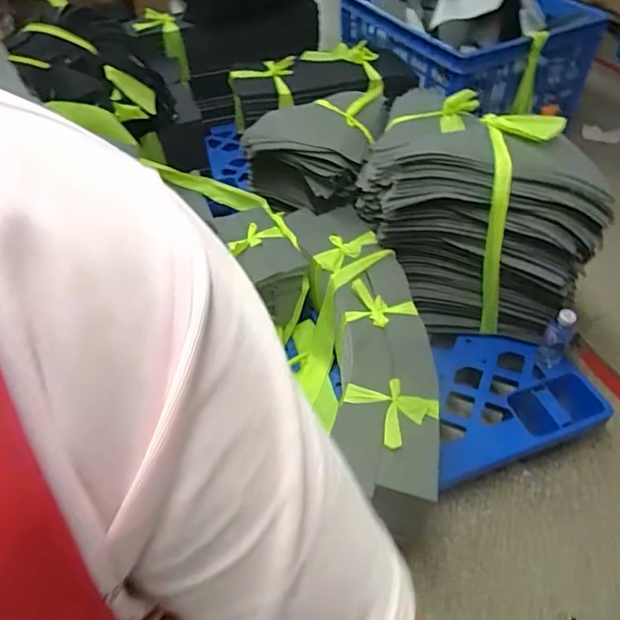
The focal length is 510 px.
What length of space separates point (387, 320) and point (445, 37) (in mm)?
1186

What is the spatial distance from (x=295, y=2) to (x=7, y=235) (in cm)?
198.1

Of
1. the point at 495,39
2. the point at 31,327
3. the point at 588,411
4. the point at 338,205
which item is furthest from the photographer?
the point at 495,39

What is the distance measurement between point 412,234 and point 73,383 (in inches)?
42.22

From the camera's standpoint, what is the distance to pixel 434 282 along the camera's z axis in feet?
4.02

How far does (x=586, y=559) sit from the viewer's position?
41.25 inches

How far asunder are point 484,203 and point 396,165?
212 mm

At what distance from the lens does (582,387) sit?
1.15m

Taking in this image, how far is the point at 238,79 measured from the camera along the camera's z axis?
1674mm

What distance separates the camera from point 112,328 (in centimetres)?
14.3

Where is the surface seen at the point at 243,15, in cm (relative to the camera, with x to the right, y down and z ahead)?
(-22.5, -98.9, 172.6)

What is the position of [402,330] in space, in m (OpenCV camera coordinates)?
(0.188, 0.041, 1.050)

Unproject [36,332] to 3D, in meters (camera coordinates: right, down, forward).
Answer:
(-0.071, 0.006, 0.132)

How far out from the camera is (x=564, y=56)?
1.72 metres

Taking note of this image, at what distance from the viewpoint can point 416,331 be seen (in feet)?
3.42

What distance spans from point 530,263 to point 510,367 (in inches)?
10.77

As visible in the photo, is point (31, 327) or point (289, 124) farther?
point (289, 124)

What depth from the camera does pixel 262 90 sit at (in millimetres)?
1625

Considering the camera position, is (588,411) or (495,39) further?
(495,39)

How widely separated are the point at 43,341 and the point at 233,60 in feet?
6.39

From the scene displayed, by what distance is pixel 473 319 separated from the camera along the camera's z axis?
1.24 metres

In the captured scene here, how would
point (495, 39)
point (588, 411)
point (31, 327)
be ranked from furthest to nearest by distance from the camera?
point (495, 39) > point (588, 411) > point (31, 327)

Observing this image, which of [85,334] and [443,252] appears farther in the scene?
[443,252]
